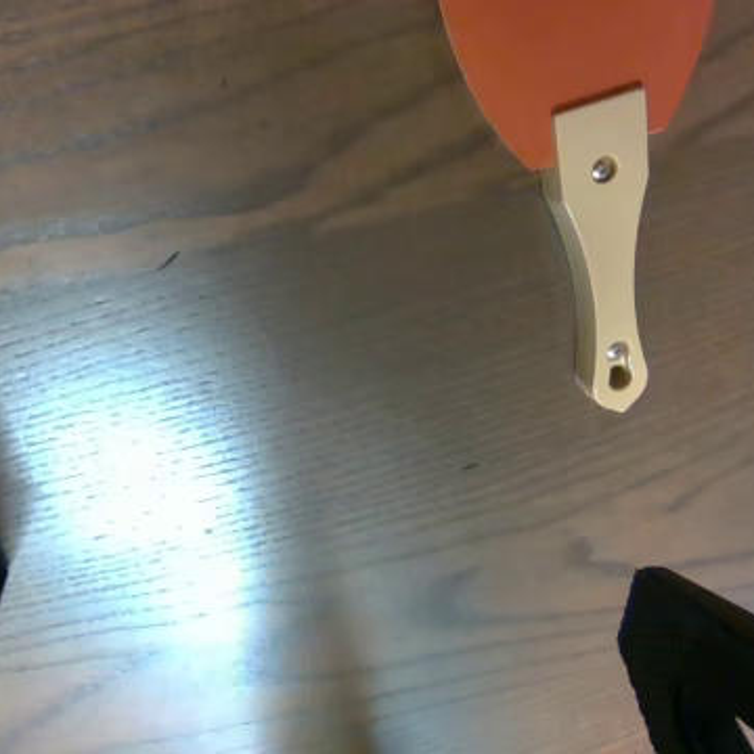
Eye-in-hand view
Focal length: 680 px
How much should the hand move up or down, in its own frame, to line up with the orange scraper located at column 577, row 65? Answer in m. The up/down offset of the orange scraper located at column 577, row 65 from the tool axis, in the gripper's frame, is 0.071 m up.
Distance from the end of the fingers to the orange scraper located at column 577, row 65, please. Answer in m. Around 0.217 m to the orange scraper located at column 577, row 65.
